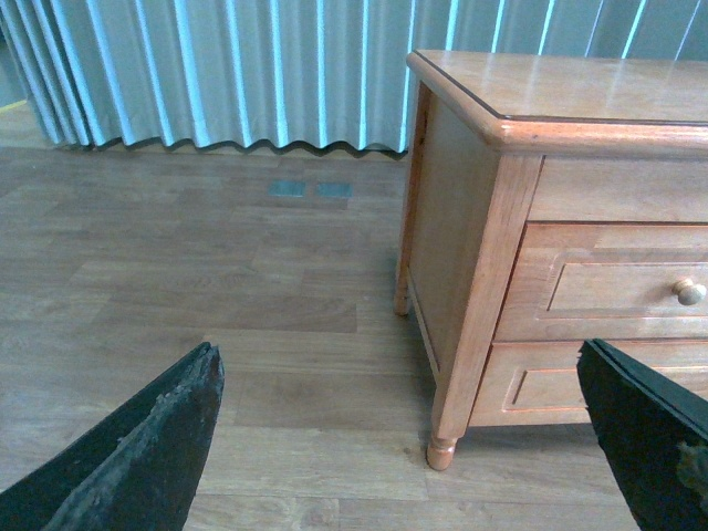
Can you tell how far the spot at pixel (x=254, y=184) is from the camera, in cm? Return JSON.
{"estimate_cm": 169}
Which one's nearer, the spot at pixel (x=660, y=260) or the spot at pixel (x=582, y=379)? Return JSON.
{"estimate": "spot at pixel (x=582, y=379)"}
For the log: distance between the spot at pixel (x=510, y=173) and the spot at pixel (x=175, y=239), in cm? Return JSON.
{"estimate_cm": 114}
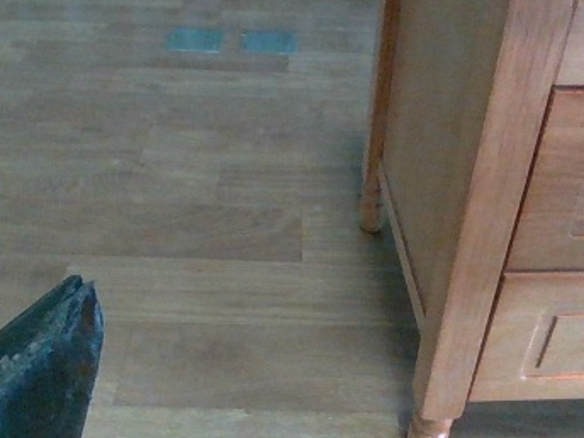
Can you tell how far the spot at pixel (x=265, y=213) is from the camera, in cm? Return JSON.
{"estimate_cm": 105}
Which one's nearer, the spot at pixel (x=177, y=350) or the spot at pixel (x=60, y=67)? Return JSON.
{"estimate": "spot at pixel (x=177, y=350)"}
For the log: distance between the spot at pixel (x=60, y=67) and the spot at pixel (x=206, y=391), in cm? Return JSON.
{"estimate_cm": 99}
